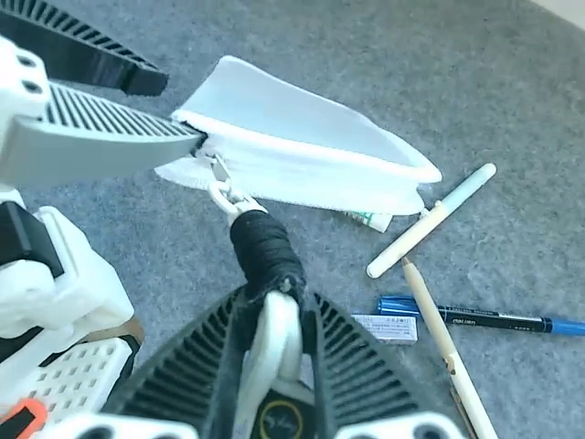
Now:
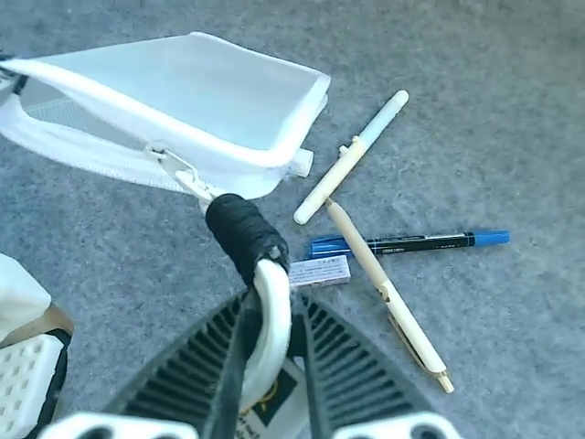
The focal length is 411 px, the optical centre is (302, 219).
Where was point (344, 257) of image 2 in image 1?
[412, 319]
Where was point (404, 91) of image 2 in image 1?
[492, 165]
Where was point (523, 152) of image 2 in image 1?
out of view
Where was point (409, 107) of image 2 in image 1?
[494, 180]
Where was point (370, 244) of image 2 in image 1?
[441, 311]
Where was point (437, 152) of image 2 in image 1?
[519, 229]
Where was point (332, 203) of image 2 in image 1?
[407, 262]
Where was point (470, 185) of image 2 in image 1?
[551, 268]
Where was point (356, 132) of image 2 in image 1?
[439, 196]
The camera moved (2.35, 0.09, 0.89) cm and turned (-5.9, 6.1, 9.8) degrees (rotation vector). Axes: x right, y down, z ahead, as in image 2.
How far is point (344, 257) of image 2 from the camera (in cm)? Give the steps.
Match in image 1: (412, 319)
Lens distortion: small
Without the rotation = (412, 319) rotated by (5.9, -6.1, -9.8) degrees = (376, 258)
Parallax in x = 376 - 344 = 32 px
Pixels from centre = 376 - 302 = 74 px
Depth = (focal length × move right - pixels from centre × move ahead) / parallax = (411 × 2.35 - 74 × 0.89) / 32 = (965.85 - 65.86) / 32 = 899.99 / 32 = 28.1 cm
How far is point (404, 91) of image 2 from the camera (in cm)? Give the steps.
Match in image 1: (492, 165)
Lens distortion: small
Without the rotation = (492, 165) rotated by (5.9, -6.1, -9.8) degrees = (430, 97)
Parallax in x = 430 - 404 = 26 px
Pixels from centre = 430 - 302 = 128 px
Depth = (focal length × move right - pixels from centre × move ahead) / parallax = (411 × 2.35 - 128 × 0.89) / 26 = (965.85 - 113.92) / 26 = 851.93 / 26 = 32.8 cm
